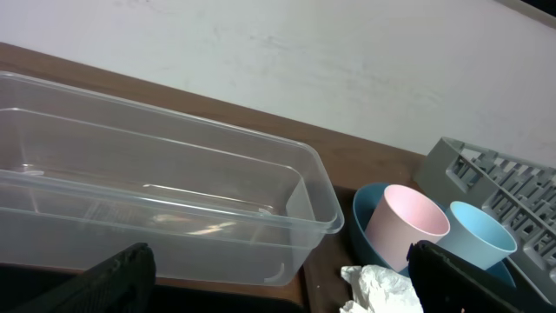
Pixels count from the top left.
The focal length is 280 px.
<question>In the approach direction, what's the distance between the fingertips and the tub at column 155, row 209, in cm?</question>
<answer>About 8.3 centimetres along the axis.</answer>
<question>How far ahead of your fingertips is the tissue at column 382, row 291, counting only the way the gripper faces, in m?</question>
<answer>Roughly 0.109 metres ahead of the tips.</answer>
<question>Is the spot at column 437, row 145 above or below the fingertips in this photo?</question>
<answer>In the photo, the spot at column 437, row 145 is above the fingertips.</answer>
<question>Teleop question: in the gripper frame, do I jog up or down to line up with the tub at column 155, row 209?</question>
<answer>For pointing at the tub at column 155, row 209, the required vertical shift in gripper coordinates is down.</answer>
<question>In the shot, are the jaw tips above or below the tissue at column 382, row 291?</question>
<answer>In the shot, the jaw tips are above the tissue at column 382, row 291.</answer>
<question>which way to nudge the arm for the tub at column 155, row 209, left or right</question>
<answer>Left, I think.</answer>
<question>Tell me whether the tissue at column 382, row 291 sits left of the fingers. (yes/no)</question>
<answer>No</answer>
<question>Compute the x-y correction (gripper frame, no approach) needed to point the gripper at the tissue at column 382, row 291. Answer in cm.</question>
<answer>It's 9.7 centimetres to the right and 15.6 centimetres down in the gripper's frame.</answer>
